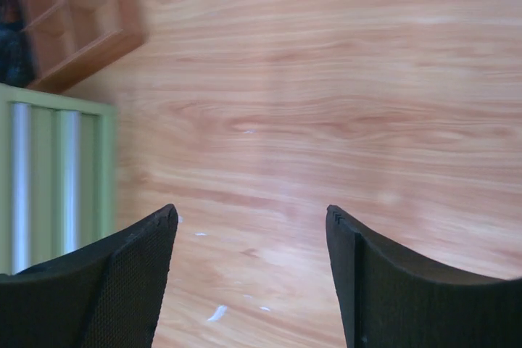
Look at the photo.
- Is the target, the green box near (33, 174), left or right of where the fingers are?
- Left.
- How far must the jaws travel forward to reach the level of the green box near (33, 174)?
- 167 millimetres.
